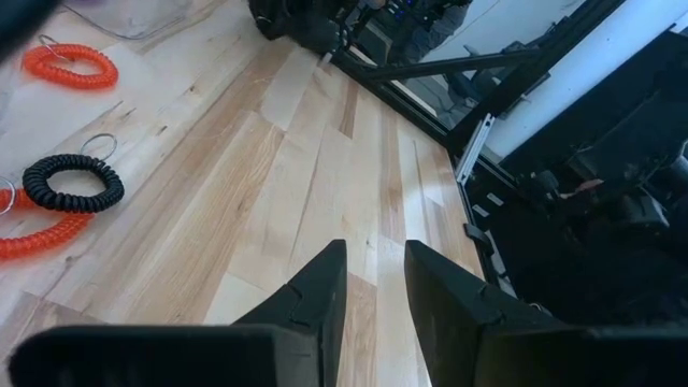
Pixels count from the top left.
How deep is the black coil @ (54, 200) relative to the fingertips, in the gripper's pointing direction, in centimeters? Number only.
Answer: 7.5
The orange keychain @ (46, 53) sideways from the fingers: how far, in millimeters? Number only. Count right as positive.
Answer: -233
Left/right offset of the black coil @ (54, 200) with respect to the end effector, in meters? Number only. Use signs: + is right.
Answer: -0.166
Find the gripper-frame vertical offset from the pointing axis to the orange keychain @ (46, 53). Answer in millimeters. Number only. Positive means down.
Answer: -68
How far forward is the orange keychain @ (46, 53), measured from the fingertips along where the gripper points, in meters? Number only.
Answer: 0.179
